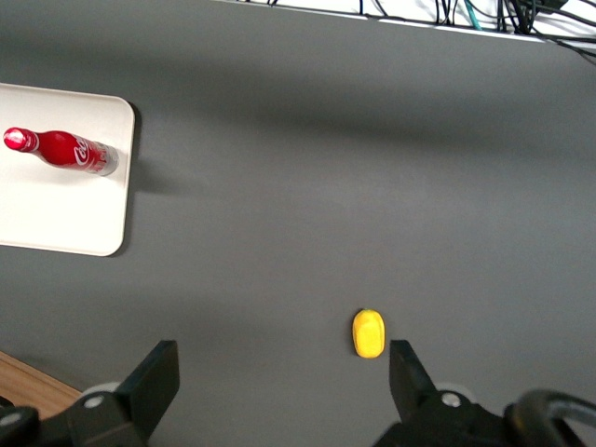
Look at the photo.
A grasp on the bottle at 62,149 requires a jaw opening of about 4.8 cm.
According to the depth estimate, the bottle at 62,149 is 47.6 cm from the camera.
